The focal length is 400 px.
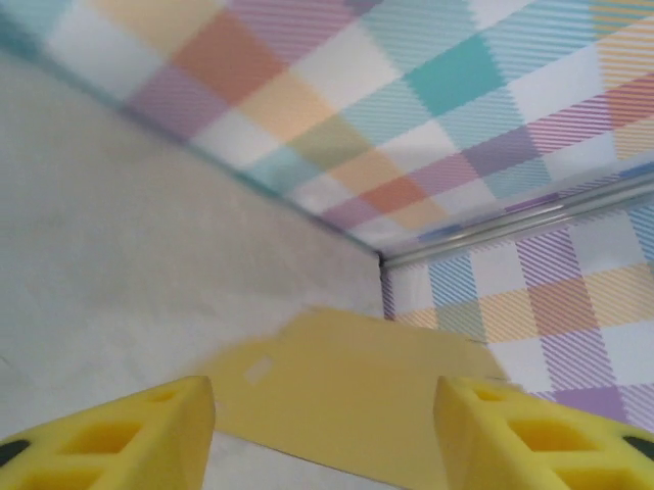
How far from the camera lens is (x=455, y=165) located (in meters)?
0.60

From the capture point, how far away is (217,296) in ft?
1.56

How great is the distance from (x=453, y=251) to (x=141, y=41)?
646mm

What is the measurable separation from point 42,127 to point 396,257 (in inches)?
26.26

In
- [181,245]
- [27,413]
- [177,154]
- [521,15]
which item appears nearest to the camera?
[27,413]

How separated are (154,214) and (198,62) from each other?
0.17 meters

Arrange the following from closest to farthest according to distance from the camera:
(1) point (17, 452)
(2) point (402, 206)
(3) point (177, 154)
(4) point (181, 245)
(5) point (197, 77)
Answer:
(1) point (17, 452)
(5) point (197, 77)
(4) point (181, 245)
(3) point (177, 154)
(2) point (402, 206)

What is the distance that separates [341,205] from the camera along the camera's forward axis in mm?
688

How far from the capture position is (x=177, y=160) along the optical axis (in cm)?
48.3

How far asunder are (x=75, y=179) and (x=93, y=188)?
18 mm

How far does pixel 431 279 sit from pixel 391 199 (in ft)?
0.79

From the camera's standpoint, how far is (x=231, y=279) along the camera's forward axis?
500mm

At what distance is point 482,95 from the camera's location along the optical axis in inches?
18.42

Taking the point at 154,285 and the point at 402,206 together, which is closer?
the point at 154,285

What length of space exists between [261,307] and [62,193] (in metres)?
0.26

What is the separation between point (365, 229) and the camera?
30.42 inches

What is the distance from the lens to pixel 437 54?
0.41m

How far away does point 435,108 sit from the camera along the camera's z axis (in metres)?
0.48

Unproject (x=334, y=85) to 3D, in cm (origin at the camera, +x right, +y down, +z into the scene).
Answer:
(1.5, -17.9, 44.5)

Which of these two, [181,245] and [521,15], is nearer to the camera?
[521,15]

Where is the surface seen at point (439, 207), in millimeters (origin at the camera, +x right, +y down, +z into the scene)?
(211, -68, 711)

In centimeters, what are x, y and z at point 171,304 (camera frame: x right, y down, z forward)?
(-15.8, 6.2, 42.2)

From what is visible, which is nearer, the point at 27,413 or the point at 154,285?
the point at 27,413
